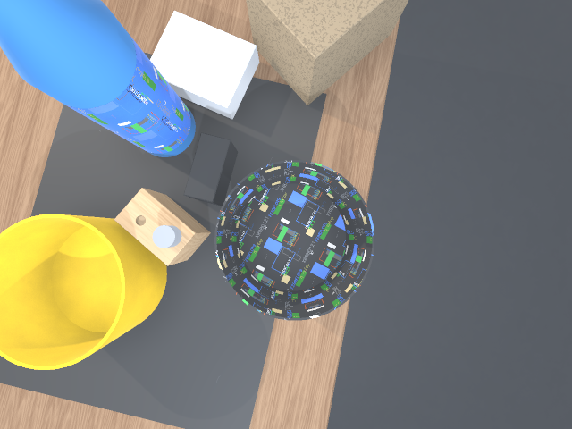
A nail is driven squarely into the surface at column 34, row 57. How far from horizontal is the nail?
around 27 deg

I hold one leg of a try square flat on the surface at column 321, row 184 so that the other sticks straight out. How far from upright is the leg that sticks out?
around 87 deg

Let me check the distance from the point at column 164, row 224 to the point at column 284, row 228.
around 4.7 inches

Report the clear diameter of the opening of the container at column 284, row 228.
around 4.8 inches

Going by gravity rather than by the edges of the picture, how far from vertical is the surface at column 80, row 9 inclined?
around 27 deg

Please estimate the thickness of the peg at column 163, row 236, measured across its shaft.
around 0.8 inches

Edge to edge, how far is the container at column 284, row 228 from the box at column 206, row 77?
around 3.3 inches

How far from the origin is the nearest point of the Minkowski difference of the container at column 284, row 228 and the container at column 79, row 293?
around 3.0 inches

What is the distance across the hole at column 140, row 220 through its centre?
around 0.4 inches

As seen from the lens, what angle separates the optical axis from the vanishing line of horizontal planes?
around 86 deg

